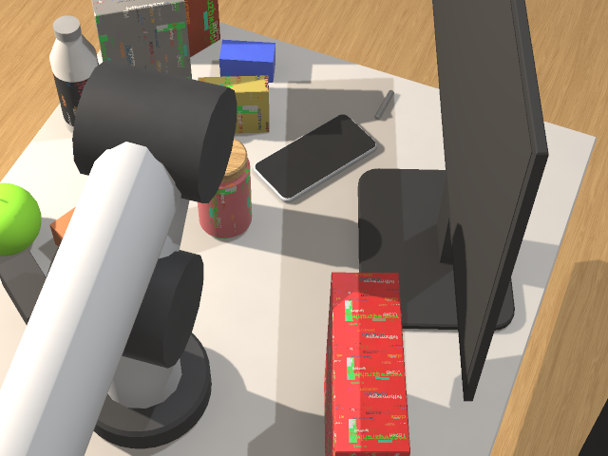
dist the phone at pixel 314,158 to the bottle at pixel 70,65 (inches) = 12.1
farther one between the monitor at pixel 478,184 and pixel 146,416 = pixel 146,416
lens-to-pixel 224,313 distance (inches) = 46.3
pixel 548,403 distance to camera (inches) = 79.7
shallower of the phone at pixel 314,158 and pixel 174,262 = pixel 174,262
depth at the bottle at pixel 70,65 (inches) = 48.4
lens-to-box at pixel 365,368 distance (inches) = 35.3
